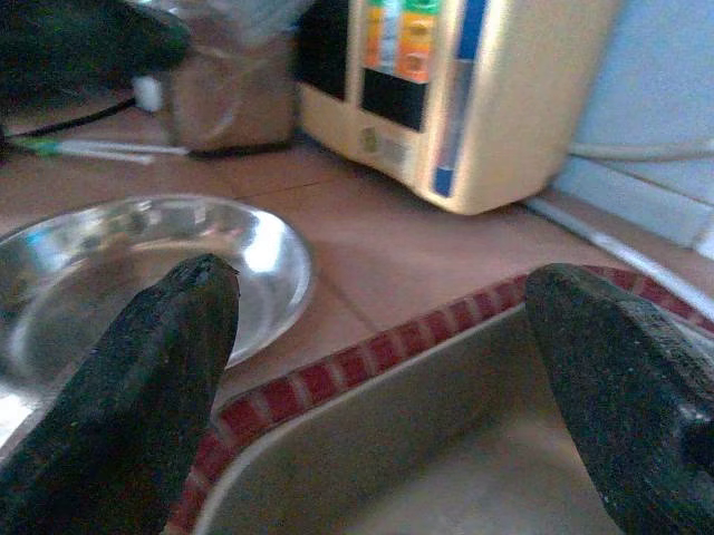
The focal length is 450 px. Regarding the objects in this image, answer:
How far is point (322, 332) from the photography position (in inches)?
9.20

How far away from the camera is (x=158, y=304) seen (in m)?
0.072

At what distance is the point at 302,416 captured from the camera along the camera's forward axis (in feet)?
0.666

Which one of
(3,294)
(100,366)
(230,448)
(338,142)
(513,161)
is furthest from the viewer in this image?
(338,142)

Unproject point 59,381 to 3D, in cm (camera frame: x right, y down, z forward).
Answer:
(-4.0, 1.7, 6.1)

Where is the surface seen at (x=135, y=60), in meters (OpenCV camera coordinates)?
(-0.068, -0.062, 0.138)

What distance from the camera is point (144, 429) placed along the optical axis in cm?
5.9

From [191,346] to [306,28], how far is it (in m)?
0.378

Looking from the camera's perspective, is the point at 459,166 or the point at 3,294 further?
the point at 459,166

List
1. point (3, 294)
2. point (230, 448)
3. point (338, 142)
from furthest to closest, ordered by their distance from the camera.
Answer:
1. point (338, 142)
2. point (3, 294)
3. point (230, 448)

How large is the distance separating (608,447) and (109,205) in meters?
0.279

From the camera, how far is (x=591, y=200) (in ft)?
1.274

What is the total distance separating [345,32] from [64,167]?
257 mm

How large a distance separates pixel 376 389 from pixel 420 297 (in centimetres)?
6.6

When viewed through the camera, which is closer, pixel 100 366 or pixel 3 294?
pixel 100 366

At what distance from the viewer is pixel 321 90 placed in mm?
389

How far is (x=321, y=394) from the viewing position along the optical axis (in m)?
0.208

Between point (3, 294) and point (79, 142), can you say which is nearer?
point (3, 294)

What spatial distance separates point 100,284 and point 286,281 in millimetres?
101

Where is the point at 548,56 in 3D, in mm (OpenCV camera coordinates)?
(122, -129, 280)

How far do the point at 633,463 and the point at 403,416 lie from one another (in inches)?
7.90

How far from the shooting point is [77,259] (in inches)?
9.84

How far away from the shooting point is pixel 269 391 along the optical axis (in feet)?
0.650
